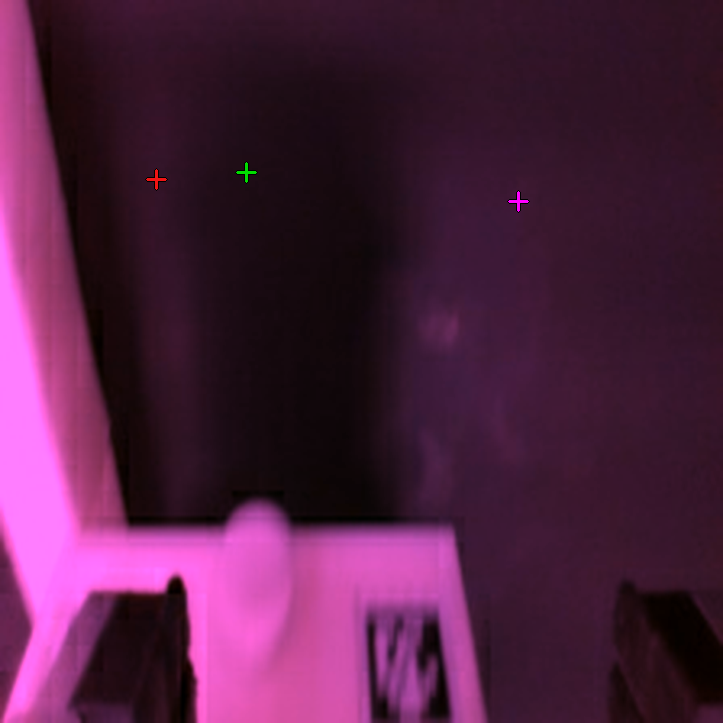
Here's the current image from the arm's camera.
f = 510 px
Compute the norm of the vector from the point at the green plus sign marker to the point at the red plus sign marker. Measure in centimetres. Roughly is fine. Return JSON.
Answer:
{"answer_cm": 3}
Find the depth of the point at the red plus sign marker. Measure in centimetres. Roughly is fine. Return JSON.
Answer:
{"answer_cm": 17}
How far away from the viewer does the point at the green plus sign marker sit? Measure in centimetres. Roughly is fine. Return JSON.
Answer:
{"answer_cm": 17}
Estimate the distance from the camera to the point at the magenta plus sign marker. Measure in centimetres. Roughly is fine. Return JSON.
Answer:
{"answer_cm": 18}
